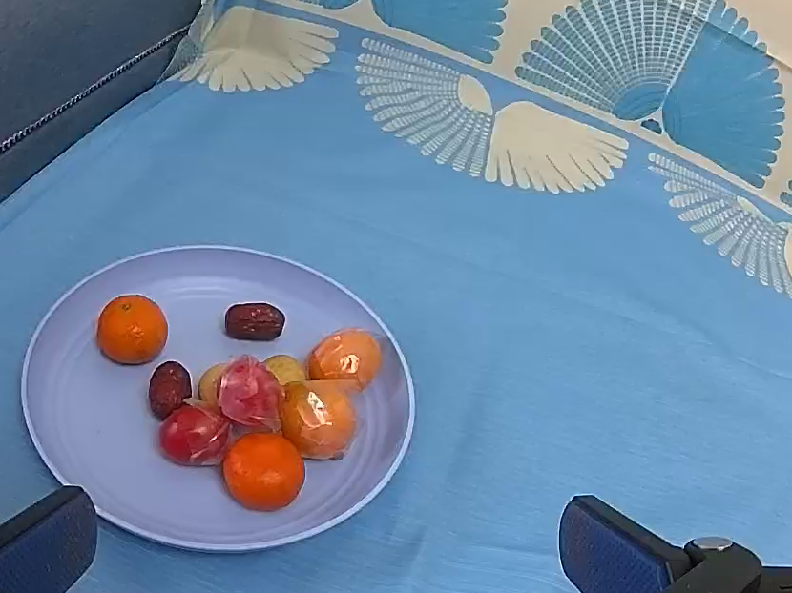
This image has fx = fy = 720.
the depth move for the lone mandarin @ (x=133, y=328) to reach the patterned cloth @ (x=670, y=264), relative to the camera, is farther
Moving the patterned cloth @ (x=670, y=264) over to the lone mandarin @ (x=133, y=328) requires a horizontal shift in the frame to the left.
